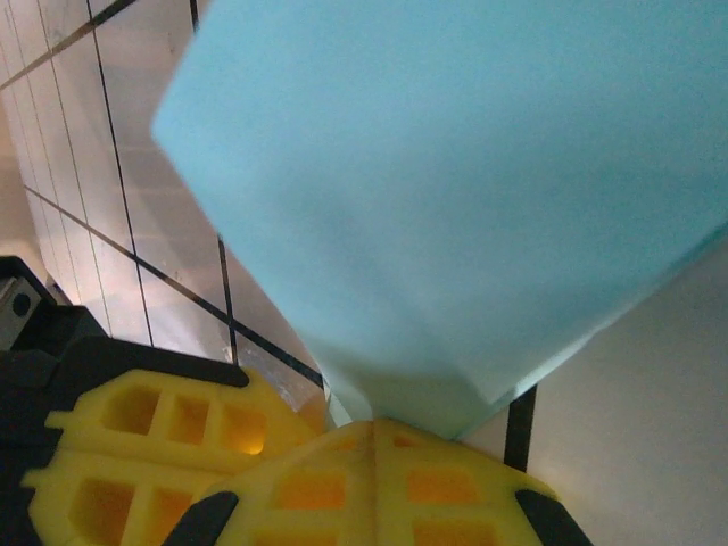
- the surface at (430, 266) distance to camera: 7.2 cm
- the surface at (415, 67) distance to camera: 6.2 cm
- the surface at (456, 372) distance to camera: 7.5 cm
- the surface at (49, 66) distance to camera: 26.1 cm
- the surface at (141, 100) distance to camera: 16.0 cm
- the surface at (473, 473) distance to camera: 6.8 cm
